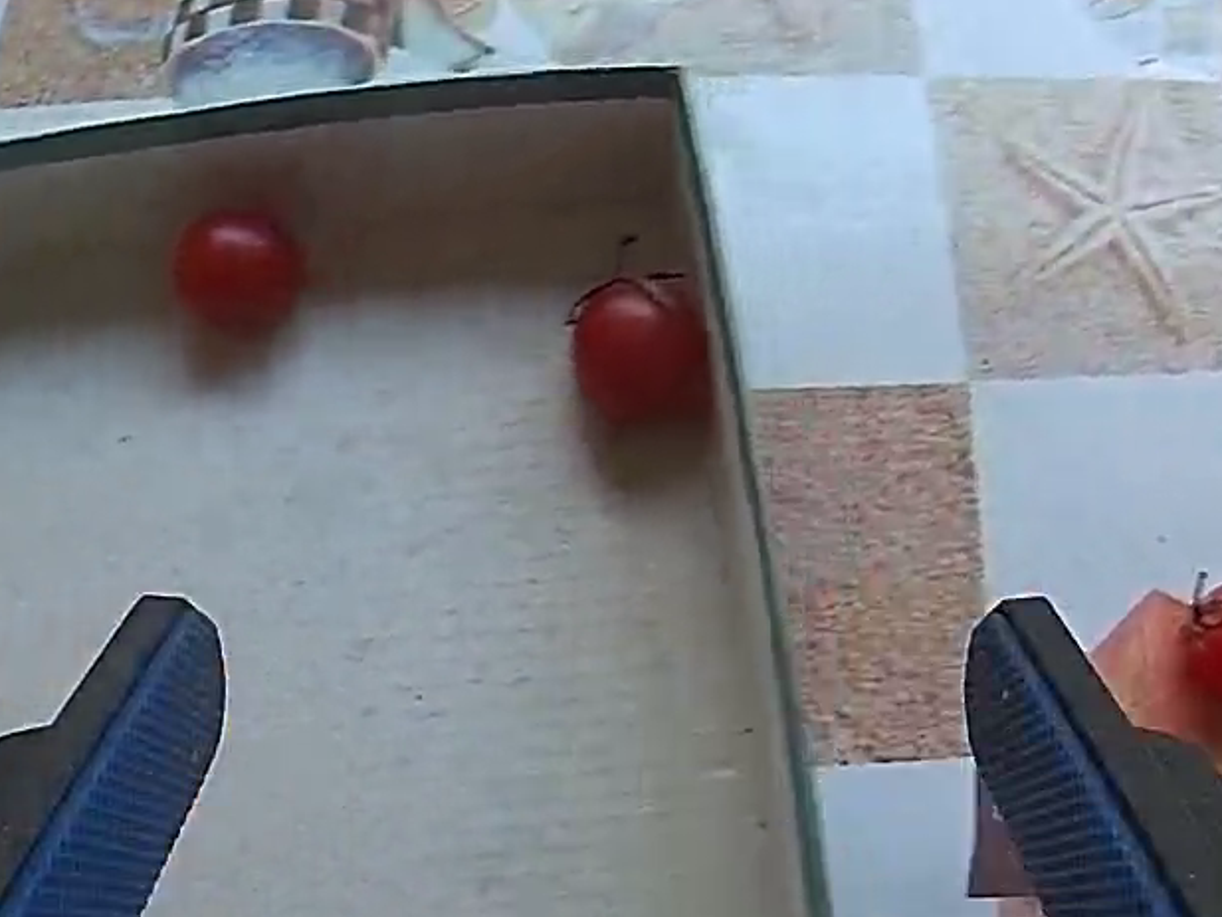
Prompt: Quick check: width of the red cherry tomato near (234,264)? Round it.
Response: About 2 cm across.

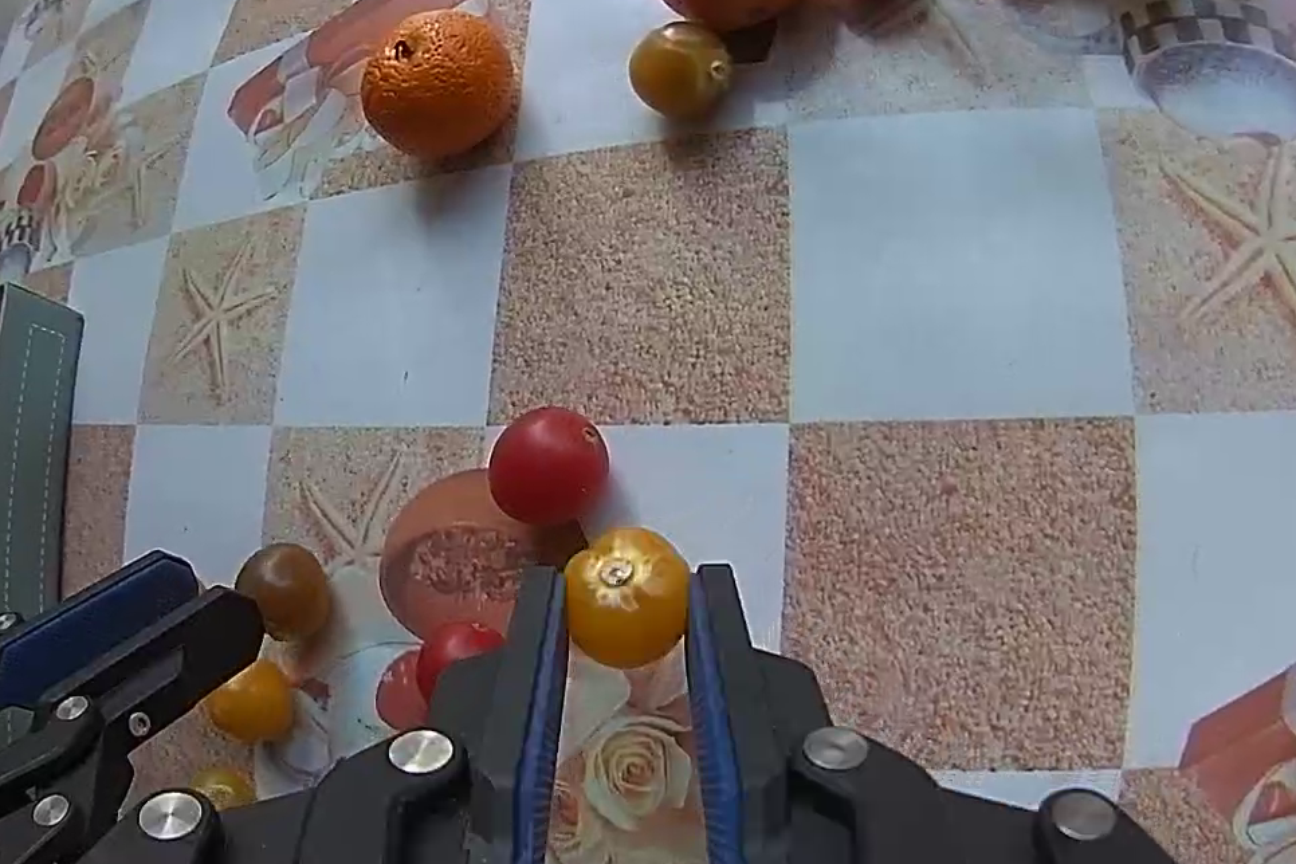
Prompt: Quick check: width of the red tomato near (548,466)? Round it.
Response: About 2 cm across.

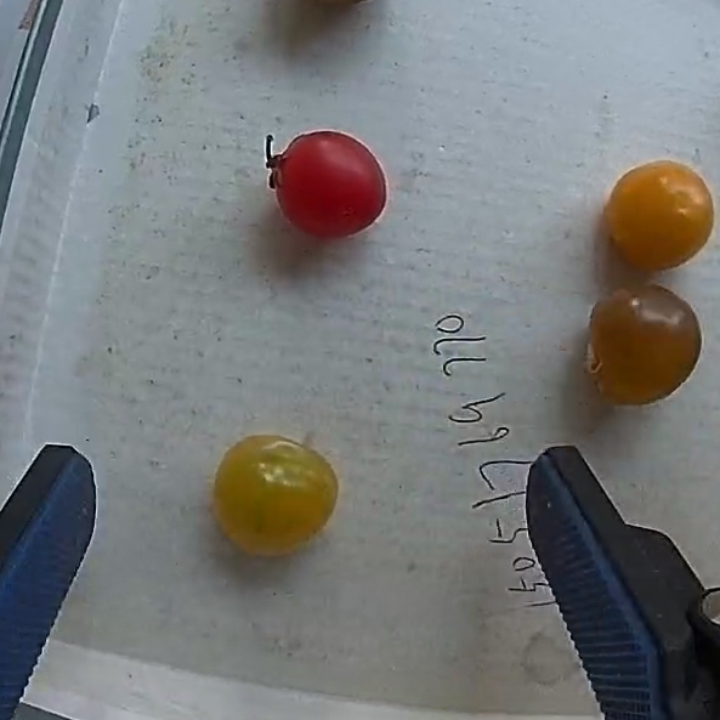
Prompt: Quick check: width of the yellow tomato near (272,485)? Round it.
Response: About 2 cm across.

